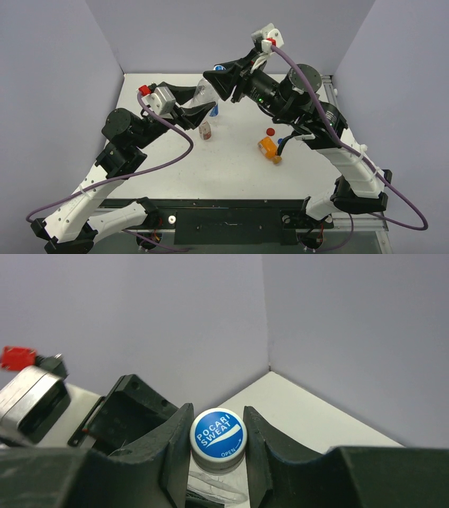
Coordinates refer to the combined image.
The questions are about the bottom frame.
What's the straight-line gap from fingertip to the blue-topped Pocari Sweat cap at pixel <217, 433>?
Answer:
3.6 cm
